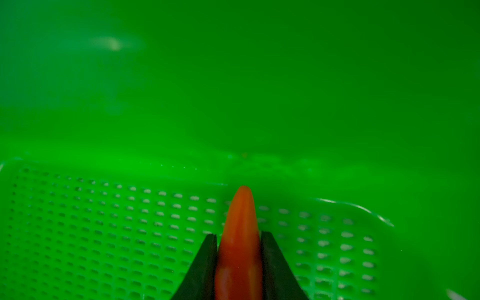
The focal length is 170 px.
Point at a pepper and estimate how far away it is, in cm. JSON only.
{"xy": [239, 263], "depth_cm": 7.0}
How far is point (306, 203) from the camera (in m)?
0.100
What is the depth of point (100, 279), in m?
0.124
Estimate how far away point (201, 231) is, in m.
0.111
